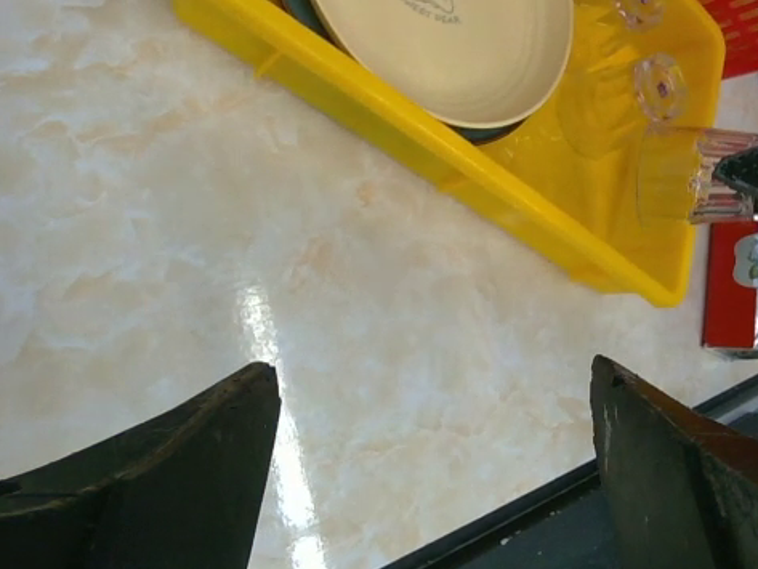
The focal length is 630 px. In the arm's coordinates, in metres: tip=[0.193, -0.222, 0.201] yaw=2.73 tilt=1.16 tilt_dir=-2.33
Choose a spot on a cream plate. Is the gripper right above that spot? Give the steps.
Cream plate: pixel (449, 2)
Spot straight below the gripper: (198, 389)
Gap right in the picture ~ 0.130 m
Gap up in the picture ~ 0.239 m
Picture right, in the arm's axes = (cos(yaw), sin(yaw)) = (cos(2.73), sin(2.73)) = (-0.916, 0.400)
Picture up, in the arm's axes = (-sin(yaw), cos(yaw)) = (-0.400, -0.916)
Move = gap right * picture right + gap up * picture up = 0.130 * (-0.916, 0.400) + 0.239 * (-0.400, -0.916) = (-0.215, -0.167) m
Target = tip + move = (0.193, -0.222) + (-0.215, -0.167) = (-0.022, -0.389) m
Distance to move = sqrt((-0.215)**2 + (-0.167)**2) = 0.272 m
Lined up (within 0.02 m)? 0.272 >= 0.02, so no
